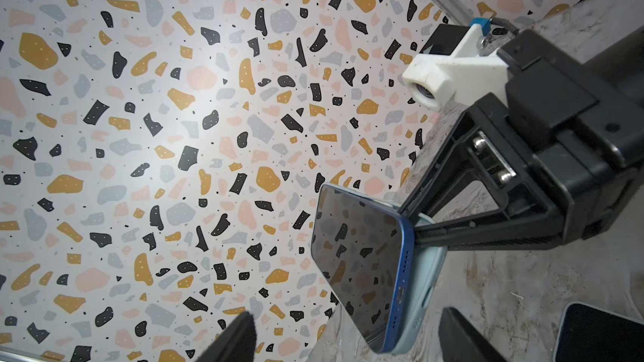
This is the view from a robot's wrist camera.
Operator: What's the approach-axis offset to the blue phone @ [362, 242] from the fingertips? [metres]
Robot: 0.069
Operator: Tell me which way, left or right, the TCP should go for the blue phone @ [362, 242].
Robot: right
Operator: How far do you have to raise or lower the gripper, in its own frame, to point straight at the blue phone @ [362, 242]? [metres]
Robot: down: 0.023
